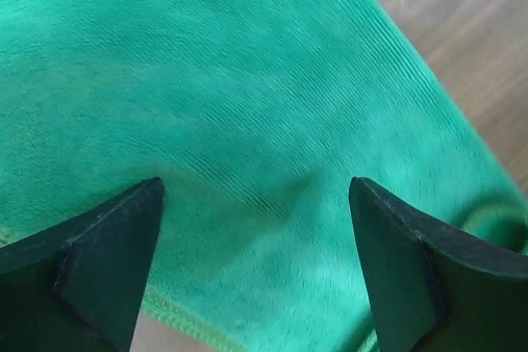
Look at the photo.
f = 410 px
> Would the gripper have to move left or right to meet the green cloth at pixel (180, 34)?
Left.
> How far forward until the jaws are level with the green cloth, in millimeters?
32 millimetres.
